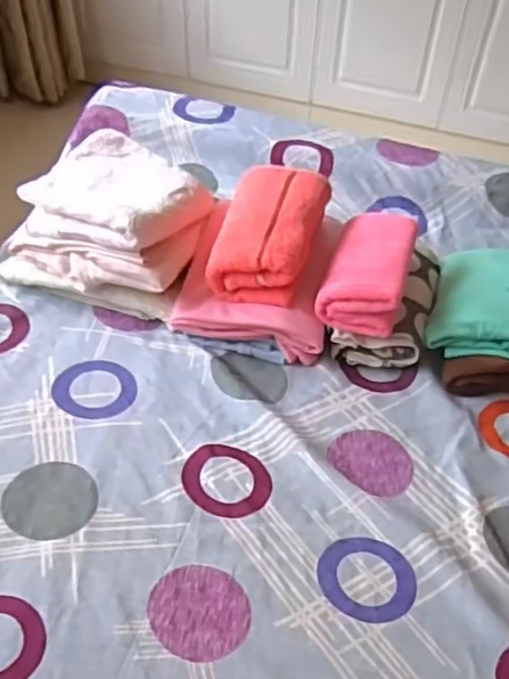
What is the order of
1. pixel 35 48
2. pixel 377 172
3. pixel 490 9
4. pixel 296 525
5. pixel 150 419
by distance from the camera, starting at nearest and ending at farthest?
pixel 296 525
pixel 150 419
pixel 377 172
pixel 490 9
pixel 35 48

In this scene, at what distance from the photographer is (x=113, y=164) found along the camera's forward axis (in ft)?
2.90

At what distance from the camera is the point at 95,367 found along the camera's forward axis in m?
0.80

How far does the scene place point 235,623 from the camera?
572mm

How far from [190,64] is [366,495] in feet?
5.10

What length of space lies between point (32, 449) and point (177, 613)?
24.5 cm

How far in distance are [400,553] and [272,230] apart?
384 mm

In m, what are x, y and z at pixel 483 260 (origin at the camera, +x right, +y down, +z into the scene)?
(0.293, -0.096, 0.877)

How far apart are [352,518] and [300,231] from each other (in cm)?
33.1

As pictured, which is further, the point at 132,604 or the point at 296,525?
the point at 296,525

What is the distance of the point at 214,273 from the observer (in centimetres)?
80.7

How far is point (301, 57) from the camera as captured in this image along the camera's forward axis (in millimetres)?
1849

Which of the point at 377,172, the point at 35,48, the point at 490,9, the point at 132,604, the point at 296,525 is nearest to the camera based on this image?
the point at 132,604

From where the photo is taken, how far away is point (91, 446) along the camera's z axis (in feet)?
2.34

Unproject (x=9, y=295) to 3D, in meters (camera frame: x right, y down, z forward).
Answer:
(-0.306, -0.048, 0.878)

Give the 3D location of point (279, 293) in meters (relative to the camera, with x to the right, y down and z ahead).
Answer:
(0.030, -0.048, 0.794)

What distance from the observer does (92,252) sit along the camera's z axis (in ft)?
2.65

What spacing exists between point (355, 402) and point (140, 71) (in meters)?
1.48

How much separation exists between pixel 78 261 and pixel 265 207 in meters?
0.23

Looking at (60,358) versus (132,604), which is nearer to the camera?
(132,604)

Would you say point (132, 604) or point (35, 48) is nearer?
point (132, 604)

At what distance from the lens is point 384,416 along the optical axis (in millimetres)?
756

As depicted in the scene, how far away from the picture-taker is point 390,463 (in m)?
0.71
